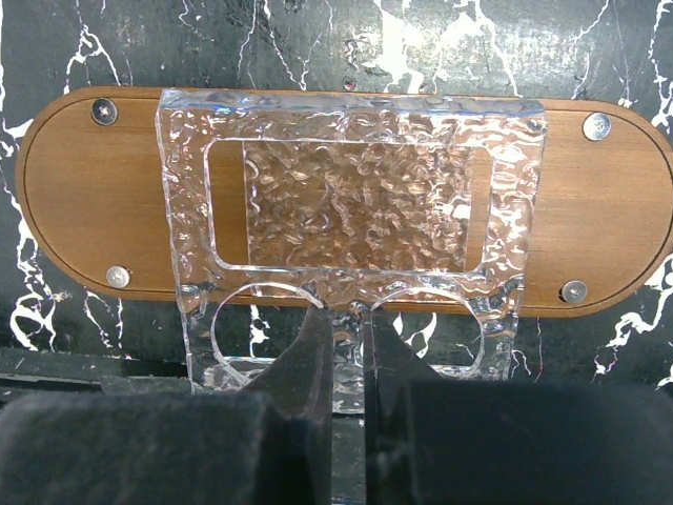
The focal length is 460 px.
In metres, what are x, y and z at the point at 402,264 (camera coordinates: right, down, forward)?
(0.019, 0.003, 0.130)

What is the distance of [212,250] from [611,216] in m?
0.176

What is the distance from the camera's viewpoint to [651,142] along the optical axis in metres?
0.191

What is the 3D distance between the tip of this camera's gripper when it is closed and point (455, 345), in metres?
0.129

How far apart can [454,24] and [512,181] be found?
0.415ft

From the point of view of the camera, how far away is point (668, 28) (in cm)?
20.2

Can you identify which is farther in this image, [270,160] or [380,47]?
[380,47]

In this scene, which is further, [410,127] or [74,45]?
[74,45]

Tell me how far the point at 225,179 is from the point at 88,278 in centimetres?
14.4

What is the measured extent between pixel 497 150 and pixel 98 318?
244 millimetres

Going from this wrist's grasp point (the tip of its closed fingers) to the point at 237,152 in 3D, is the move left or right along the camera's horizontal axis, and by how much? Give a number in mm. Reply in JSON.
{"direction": "left", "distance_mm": 26}

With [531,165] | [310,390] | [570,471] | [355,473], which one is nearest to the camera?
[570,471]

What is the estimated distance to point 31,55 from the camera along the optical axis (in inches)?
9.12

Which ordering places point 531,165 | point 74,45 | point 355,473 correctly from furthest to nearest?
point 355,473 → point 74,45 → point 531,165

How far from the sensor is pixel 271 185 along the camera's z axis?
0.127 m

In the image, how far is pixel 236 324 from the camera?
10.32 inches

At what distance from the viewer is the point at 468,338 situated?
0.252 metres

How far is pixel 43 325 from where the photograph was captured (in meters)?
0.274

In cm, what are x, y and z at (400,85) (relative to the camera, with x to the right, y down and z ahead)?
(3.1, -8.1, 22.0)

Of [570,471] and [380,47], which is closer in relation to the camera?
[570,471]

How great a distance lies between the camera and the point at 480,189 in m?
0.121

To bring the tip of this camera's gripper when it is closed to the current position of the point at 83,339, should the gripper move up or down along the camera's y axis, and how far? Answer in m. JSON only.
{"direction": "down", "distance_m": 0.032}

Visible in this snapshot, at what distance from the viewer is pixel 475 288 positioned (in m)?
0.130

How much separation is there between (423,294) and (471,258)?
0.061 ft

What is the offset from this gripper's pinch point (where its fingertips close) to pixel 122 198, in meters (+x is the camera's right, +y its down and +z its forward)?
(-0.100, -0.045, 0.070)

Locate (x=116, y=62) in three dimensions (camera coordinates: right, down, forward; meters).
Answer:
(-0.108, -0.093, 0.229)

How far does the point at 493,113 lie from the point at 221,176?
7.4 cm
